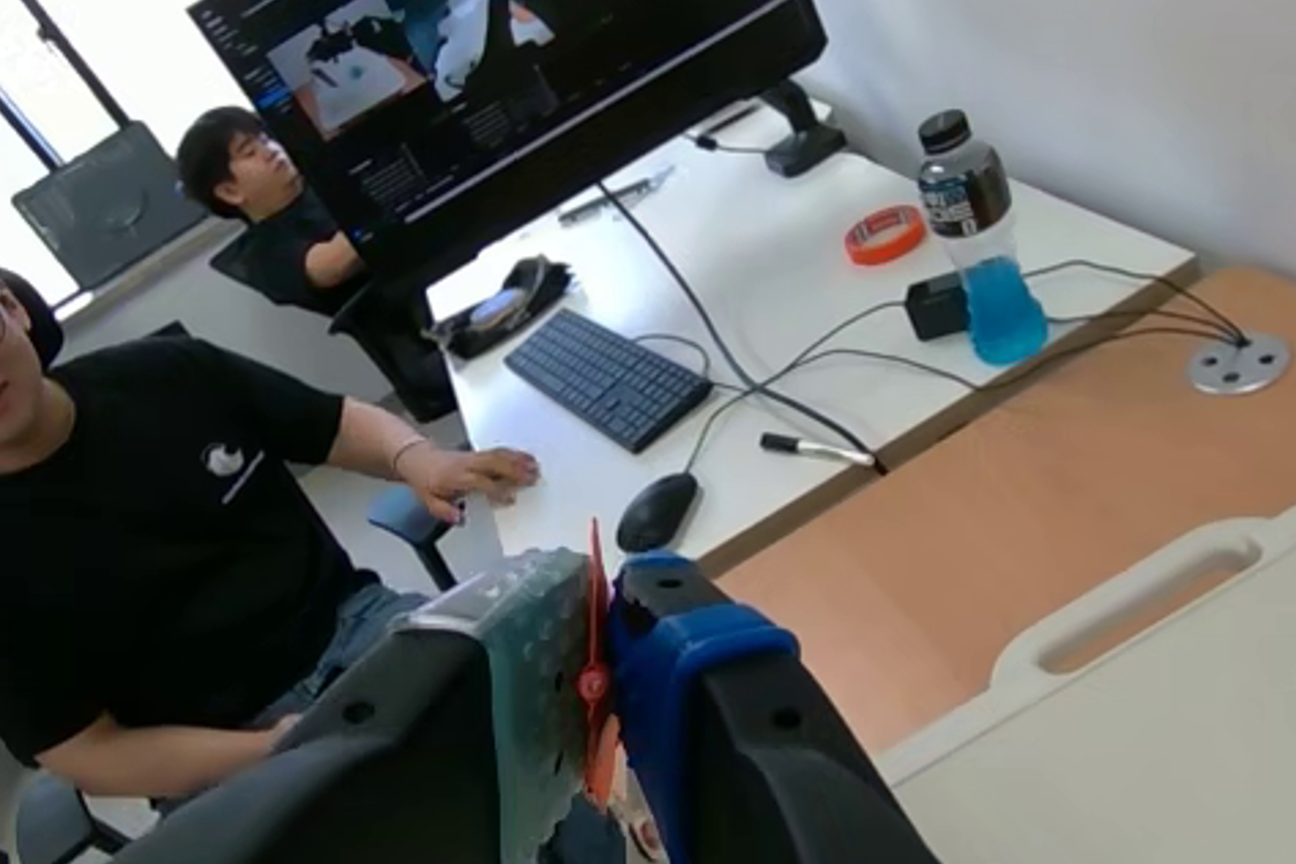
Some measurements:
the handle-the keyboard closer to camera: The handle
